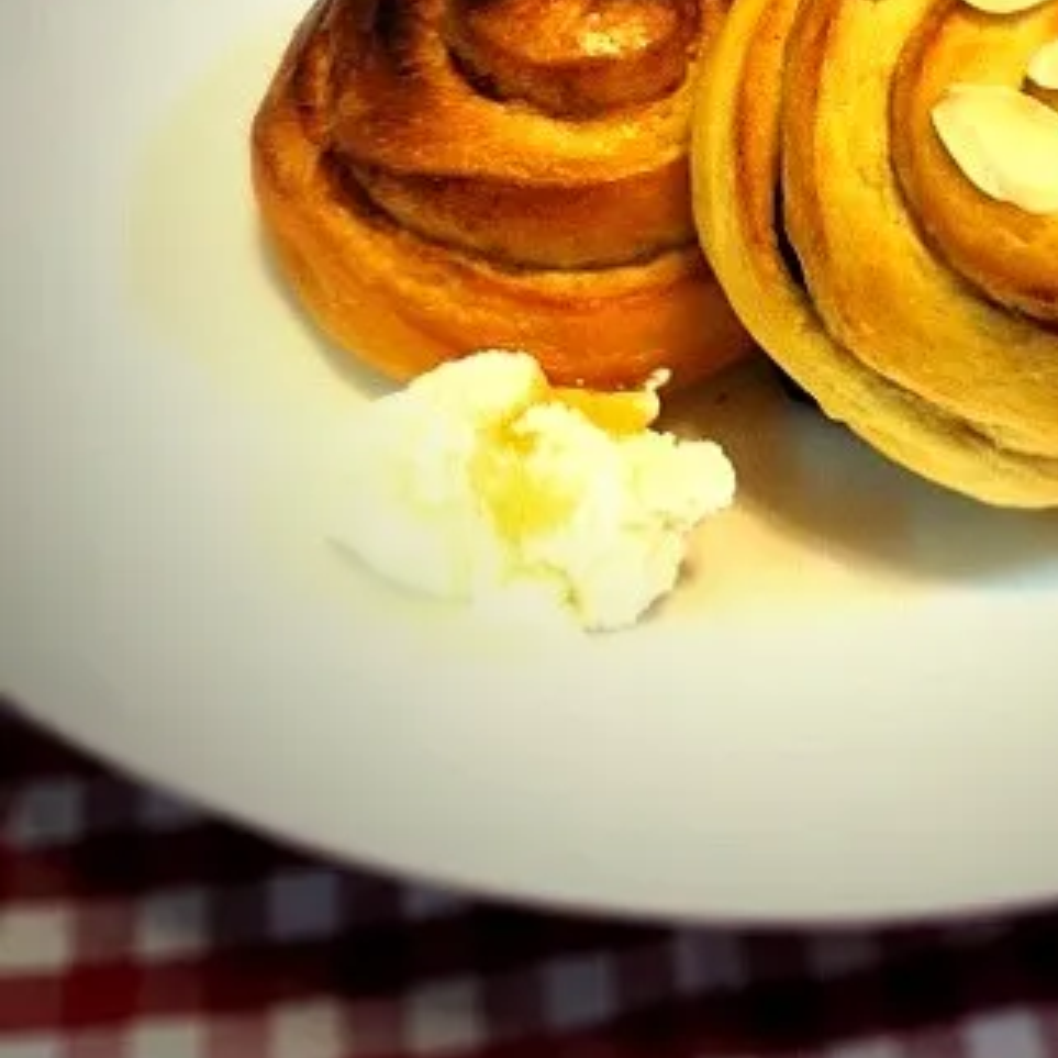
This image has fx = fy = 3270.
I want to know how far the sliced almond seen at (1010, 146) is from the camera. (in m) 0.429 m or so.
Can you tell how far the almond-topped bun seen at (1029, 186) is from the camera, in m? 0.426 m, roughly.
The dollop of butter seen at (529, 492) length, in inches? I'd say 2.0 in.
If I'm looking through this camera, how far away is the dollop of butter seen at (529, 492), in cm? 43.1 cm.
